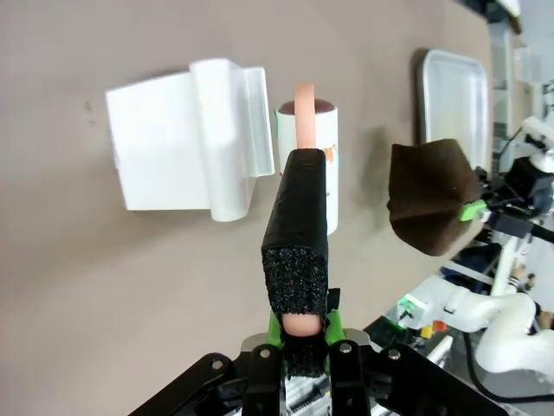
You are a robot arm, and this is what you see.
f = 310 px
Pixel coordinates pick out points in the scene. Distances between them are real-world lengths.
> Distance between point column 27, row 293 and point column 243, row 268 please
Around 22.8cm.
> When you look at this photo, can you tell me which of the two, point column 348, row 58 or point column 153, row 86, is positioned farther away from the camera that took it?
My answer is point column 348, row 58.
> How far does the camera sit from point column 61, row 234?
Roughly 22.3cm from the viewpoint.
> Could you estimate how far point column 170, row 183 is from the camera?
I'd estimate 23.1cm.
> Point column 170, row 183 is how far from point column 61, row 234?
approx 11.1cm
> Does point column 339, row 68 sit beyond the 73cm mark from the camera? Reply YES or NO.
NO
> How much distance separates the camera from point column 243, row 268?
Roughly 34.2cm.
